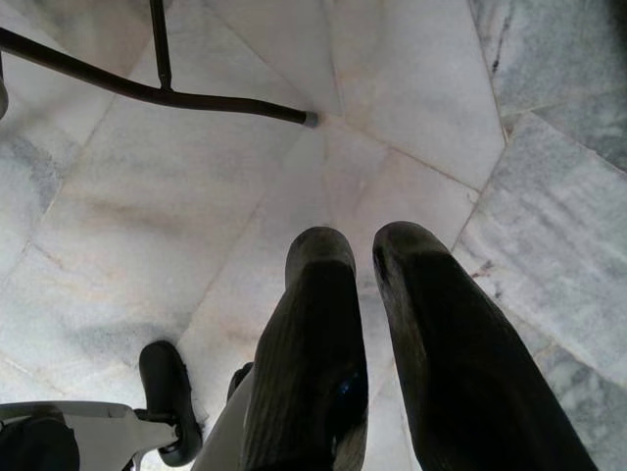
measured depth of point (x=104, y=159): 27.3 in
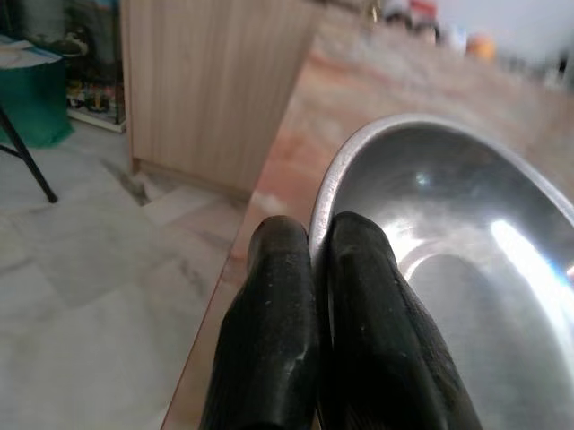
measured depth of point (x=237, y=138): 42.8 in
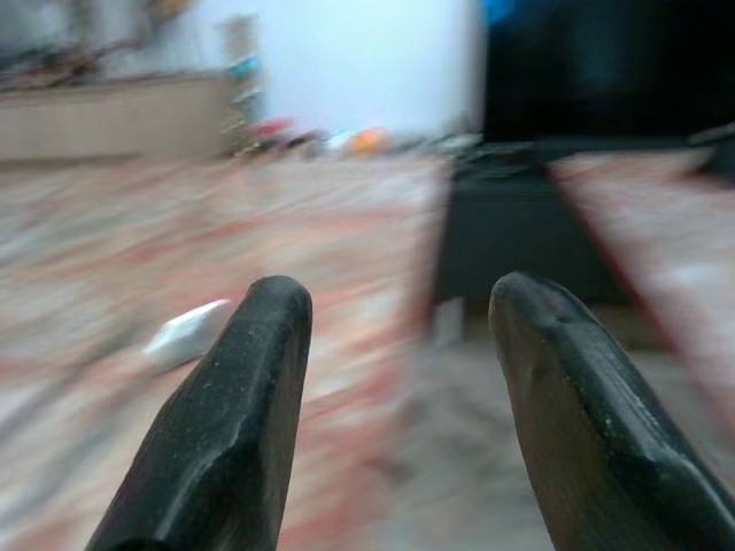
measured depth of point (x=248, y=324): 3.0 in
